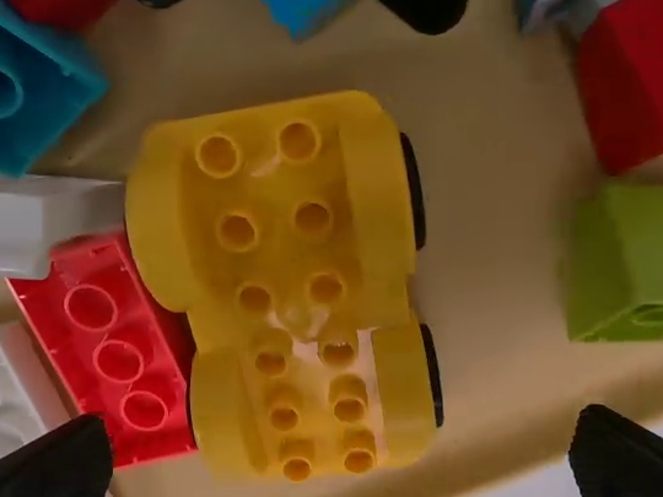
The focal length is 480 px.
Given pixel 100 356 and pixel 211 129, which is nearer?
pixel 211 129

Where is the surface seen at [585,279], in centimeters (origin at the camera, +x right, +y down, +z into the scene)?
(6.3, 0.8, 11.8)

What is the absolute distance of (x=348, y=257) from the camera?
4.06 inches

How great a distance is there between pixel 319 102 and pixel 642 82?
63 millimetres

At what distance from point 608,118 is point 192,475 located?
155 millimetres

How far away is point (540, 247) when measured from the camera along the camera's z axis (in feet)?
0.410

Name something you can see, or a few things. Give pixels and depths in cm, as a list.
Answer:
- red block [114,346]: 12.5 cm
- green block [648,260]: 10.2 cm
- grey block [28,225]: 8.8 cm

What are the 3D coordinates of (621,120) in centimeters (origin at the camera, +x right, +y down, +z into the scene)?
(6.3, -2.7, 10.2)

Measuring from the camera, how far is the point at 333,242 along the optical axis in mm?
103

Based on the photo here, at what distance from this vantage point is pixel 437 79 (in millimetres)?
113

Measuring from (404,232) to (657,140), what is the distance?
54 millimetres

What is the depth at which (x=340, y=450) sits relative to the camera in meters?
0.120

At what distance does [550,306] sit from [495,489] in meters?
0.068

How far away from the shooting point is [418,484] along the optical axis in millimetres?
151

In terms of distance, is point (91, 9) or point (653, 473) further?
point (91, 9)

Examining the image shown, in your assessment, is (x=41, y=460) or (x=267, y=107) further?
(x=267, y=107)

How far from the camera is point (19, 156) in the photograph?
0.108 m

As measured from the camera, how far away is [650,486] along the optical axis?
7.1 centimetres
